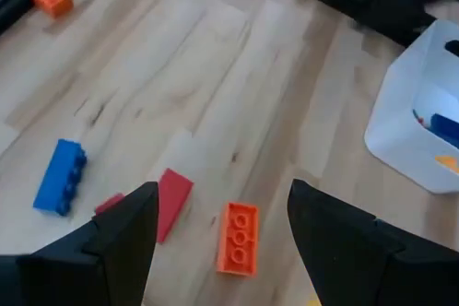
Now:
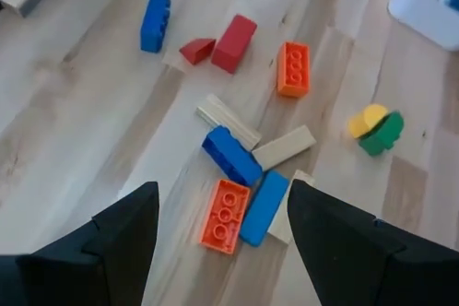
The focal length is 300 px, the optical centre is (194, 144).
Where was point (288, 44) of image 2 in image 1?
[231, 205]
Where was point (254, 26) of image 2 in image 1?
[190, 184]
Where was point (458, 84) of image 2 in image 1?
[442, 235]
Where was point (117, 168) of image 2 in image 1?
out of view
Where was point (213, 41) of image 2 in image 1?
hidden
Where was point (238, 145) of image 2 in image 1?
out of view
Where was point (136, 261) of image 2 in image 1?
on the gripper
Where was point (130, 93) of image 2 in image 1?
hidden
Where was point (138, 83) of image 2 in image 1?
hidden
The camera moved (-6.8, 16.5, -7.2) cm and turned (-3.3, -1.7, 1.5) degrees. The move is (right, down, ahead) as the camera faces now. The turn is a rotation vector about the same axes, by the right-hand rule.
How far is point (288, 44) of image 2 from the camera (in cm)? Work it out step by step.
In image 1: (231, 205)
Lens distortion: small
Without the rotation = (231, 205) rotated by (3.3, 1.7, -1.5) degrees = (241, 186)
Disparity in y = 186 − 44 = 142 px
Pixels from centre = 186 − 144 = 42 px
Depth = (focal length × move down − pixels from centre × move ahead) / disparity = (300 × 16.5 − 42 × (-7.2)) / 142 = (4950 − (-302.4)) / 142 = 5252.4 / 142 = 37.0 cm
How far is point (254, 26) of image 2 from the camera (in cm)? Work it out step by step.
In image 1: (190, 184)
Lens distortion: small
Without the rotation = (190, 184) rotated by (3.3, 1.7, -1.5) degrees = (200, 167)
Disparity in y = 167 − 26 = 141 px
Pixels from centre = 167 − 144 = 23 px
Depth = (focal length × move down − pixels from centre × move ahead) / disparity = (300 × 16.5 − 23 × (-7.2)) / 141 = (4950 − (-165.6)) / 141 = 5115.6 / 141 = 36.3 cm
